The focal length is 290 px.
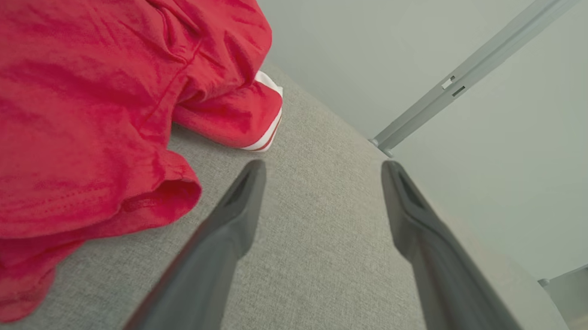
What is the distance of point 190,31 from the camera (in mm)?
185

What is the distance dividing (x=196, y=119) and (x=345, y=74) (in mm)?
512

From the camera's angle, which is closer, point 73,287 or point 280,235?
point 73,287

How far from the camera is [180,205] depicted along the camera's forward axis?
16.1cm

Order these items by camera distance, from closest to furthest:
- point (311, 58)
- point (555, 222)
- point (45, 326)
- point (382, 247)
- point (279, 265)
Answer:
point (45, 326), point (279, 265), point (382, 247), point (311, 58), point (555, 222)

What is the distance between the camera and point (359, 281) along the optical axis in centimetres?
24.1

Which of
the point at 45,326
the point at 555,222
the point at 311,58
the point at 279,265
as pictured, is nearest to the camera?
the point at 45,326

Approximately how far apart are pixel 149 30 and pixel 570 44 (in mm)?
755

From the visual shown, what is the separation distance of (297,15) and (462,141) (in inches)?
19.87

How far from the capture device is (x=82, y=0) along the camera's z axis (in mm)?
144

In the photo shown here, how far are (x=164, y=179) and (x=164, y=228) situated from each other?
47 mm

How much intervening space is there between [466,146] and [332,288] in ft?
2.18

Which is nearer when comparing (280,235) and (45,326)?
(45,326)

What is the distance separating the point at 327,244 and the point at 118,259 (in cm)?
14.9

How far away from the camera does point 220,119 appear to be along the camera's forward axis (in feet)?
0.72

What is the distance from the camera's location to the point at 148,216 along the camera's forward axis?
5.93 inches

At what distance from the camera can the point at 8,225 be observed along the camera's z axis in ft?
0.36

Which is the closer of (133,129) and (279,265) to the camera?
(133,129)

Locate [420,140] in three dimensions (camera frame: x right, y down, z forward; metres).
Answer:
(0.324, -0.064, 0.732)

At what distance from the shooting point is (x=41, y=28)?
13.4 cm

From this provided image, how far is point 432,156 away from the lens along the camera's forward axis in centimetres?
75.7

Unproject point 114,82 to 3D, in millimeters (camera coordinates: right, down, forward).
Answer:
(-91, -42, 152)

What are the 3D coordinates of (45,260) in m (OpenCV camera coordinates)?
(-0.102, 0.039, 0.124)
